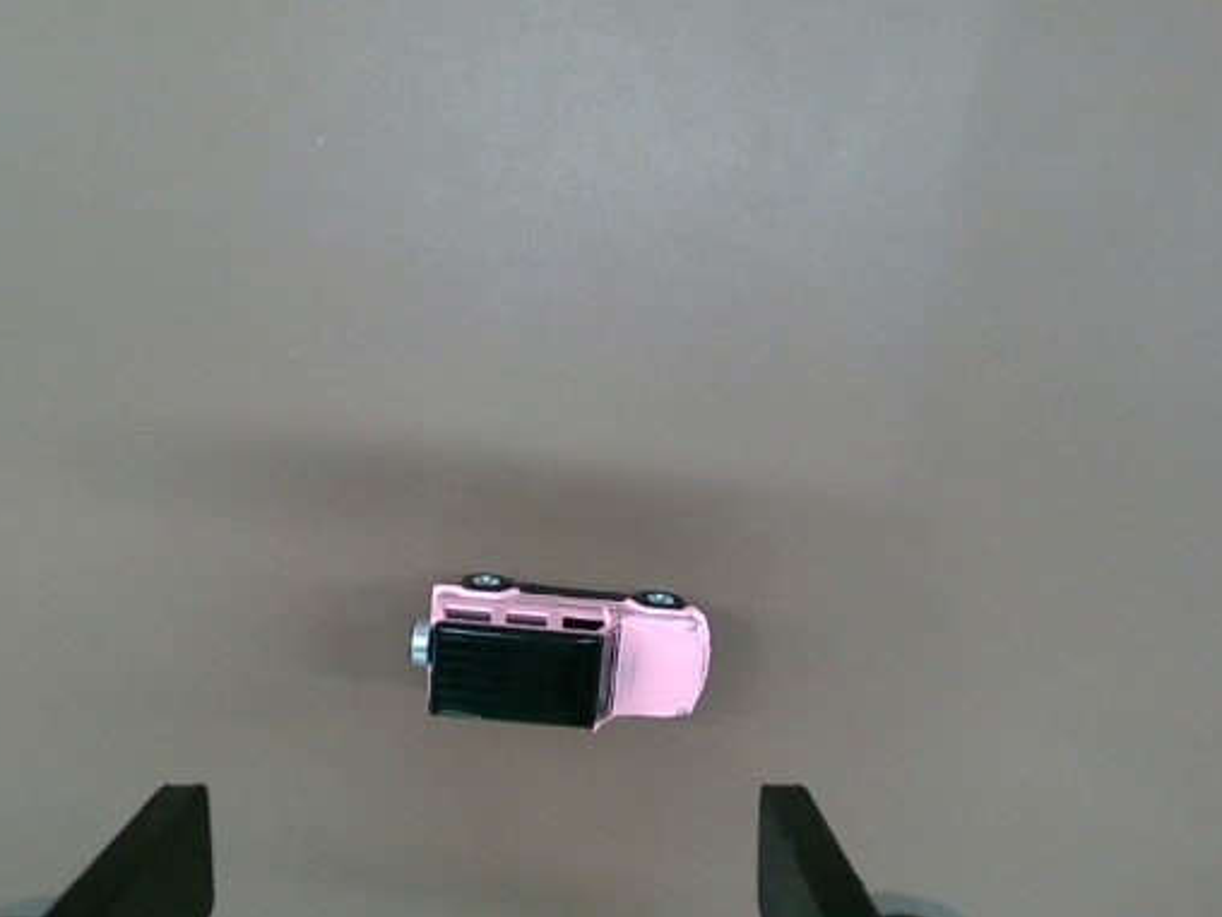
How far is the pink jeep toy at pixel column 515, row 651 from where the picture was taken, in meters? The pink jeep toy at pixel column 515, row 651 sits about 0.390 m away.
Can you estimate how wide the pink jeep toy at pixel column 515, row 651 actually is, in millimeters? 60 mm
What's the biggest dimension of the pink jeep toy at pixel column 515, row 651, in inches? Roughly 5.2 in at its longest.
